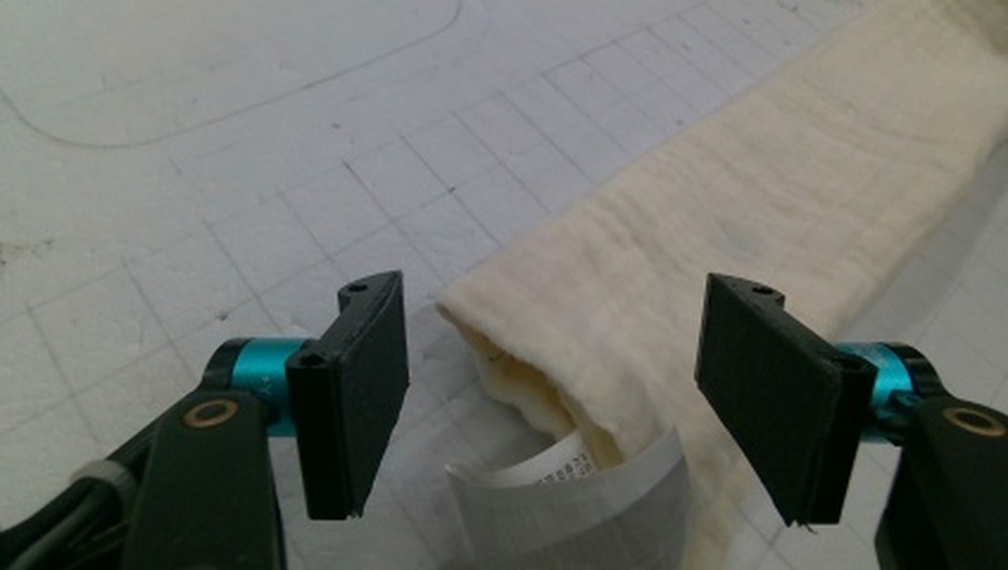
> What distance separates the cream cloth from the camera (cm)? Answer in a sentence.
The distance between the camera and the cream cloth comes out to 15.1 cm.
